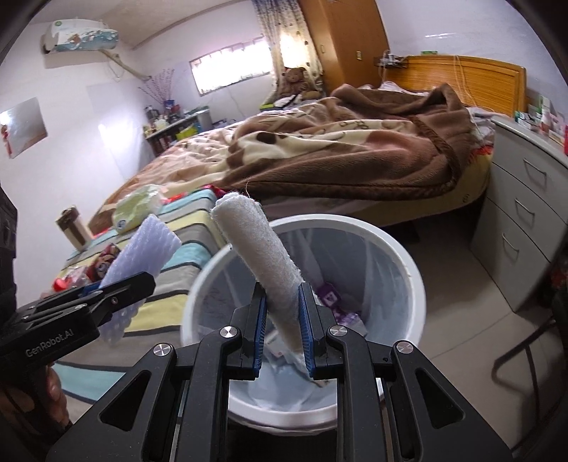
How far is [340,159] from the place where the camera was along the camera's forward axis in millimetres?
493

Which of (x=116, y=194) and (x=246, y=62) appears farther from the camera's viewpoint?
(x=246, y=62)

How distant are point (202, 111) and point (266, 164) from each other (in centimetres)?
207.4

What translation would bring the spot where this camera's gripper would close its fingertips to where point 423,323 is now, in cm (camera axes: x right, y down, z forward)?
(11.1, 3.2, 0.4)

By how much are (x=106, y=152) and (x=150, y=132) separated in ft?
2.485

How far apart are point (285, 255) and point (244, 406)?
0.385ft

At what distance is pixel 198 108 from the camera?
2238 millimetres

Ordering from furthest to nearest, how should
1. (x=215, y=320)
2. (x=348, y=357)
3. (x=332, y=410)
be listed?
(x=215, y=320), (x=332, y=410), (x=348, y=357)

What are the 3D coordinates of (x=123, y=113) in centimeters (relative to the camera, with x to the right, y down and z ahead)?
(-164.5, -129.2, 160.6)

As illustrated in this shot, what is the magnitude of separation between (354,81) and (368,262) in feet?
6.302

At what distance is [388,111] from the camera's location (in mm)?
729

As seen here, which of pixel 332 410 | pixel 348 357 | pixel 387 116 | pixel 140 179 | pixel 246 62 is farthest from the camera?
pixel 246 62

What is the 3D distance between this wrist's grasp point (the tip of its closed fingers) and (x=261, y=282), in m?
0.027

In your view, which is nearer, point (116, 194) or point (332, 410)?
point (332, 410)

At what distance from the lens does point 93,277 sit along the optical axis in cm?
26.3

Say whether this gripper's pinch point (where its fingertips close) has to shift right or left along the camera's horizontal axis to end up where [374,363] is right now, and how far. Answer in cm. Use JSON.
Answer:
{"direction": "right", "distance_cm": 3.3}

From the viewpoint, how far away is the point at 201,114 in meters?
2.087

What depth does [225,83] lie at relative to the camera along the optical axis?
2.121 meters

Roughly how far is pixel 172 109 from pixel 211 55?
0.835 metres

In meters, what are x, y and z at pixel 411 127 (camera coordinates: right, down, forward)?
(0.458, -0.375, 0.587)

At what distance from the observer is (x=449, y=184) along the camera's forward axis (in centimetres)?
43.8

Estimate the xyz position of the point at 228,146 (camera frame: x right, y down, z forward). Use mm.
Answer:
(-255, -447, 1012)

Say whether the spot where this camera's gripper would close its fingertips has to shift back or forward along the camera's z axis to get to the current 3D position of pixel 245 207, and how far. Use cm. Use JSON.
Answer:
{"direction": "back", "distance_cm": 2.4}

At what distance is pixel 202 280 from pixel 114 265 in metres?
0.123

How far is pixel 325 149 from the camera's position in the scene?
0.629 metres

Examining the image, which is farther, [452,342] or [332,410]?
[452,342]

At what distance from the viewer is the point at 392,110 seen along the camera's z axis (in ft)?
2.337
